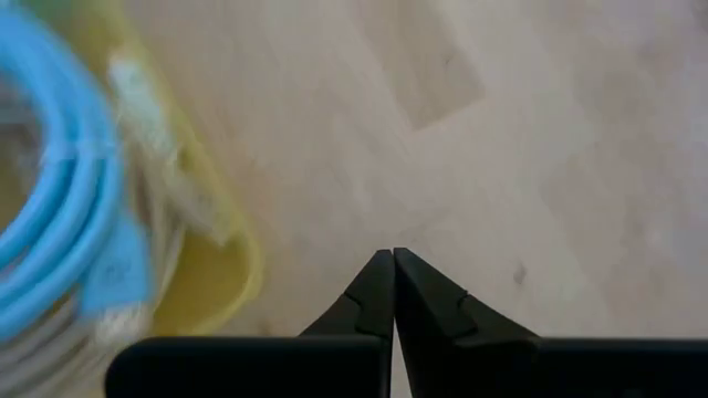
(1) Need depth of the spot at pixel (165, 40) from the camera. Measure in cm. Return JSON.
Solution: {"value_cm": 19.9}
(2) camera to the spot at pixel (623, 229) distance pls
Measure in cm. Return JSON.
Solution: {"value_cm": 19.2}
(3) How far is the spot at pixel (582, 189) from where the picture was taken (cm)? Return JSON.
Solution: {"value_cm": 19.5}
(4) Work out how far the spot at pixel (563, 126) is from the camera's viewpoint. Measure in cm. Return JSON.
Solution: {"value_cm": 20.1}
